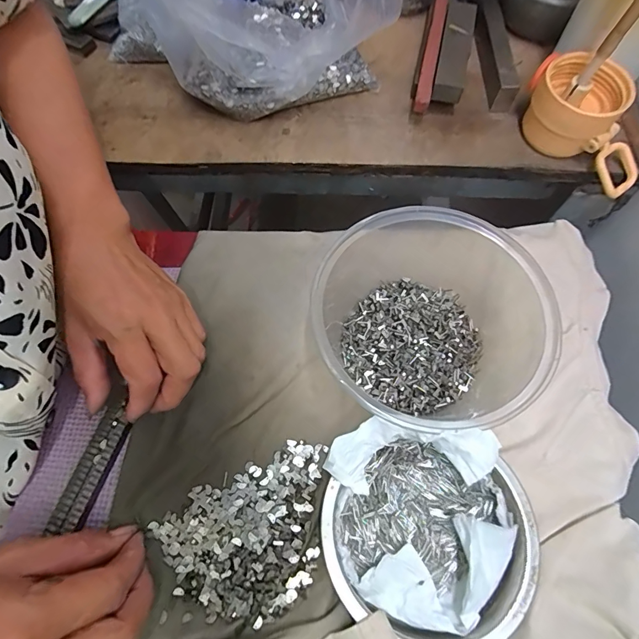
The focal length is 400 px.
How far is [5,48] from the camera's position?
0.250 meters

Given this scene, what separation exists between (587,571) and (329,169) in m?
0.333

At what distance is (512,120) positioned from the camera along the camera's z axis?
349 millimetres

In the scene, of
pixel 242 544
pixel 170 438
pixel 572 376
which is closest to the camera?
pixel 242 544

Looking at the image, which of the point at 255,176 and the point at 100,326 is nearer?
the point at 100,326

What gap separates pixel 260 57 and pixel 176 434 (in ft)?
1.000

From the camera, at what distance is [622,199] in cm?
35.2

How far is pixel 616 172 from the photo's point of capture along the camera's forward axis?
32.7 centimetres

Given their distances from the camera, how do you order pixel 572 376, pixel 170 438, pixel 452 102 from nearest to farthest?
1. pixel 170 438
2. pixel 572 376
3. pixel 452 102

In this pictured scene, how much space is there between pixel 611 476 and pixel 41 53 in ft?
1.572

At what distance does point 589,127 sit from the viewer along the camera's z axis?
11.43 inches

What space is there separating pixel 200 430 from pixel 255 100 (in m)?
0.271

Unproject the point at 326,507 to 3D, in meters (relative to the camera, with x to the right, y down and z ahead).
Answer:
(0.004, 0.113, 0.240)

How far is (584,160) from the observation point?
32.2 cm

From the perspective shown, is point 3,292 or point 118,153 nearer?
point 3,292

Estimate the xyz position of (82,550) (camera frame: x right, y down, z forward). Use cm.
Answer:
(-12.9, 12.6, 21.7)

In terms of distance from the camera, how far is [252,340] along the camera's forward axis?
30.0cm

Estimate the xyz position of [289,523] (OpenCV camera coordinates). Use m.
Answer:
(-0.019, 0.127, 0.246)

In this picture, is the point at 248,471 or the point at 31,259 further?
the point at 248,471

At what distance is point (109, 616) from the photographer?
0.199 meters

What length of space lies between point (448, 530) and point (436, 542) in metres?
0.011

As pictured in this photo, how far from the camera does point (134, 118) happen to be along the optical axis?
347 millimetres

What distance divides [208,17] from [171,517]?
395 mm
